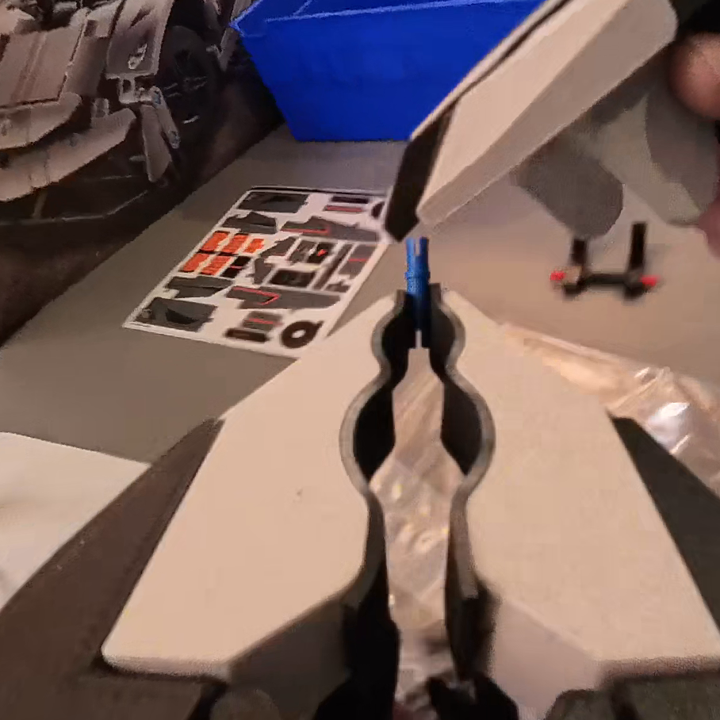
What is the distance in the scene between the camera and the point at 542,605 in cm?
6.6

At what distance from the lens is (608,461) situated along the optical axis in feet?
0.275

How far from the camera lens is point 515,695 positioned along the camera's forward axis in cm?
7.3

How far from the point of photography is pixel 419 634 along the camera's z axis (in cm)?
24.0

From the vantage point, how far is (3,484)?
36.1cm

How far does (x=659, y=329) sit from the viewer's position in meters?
0.309
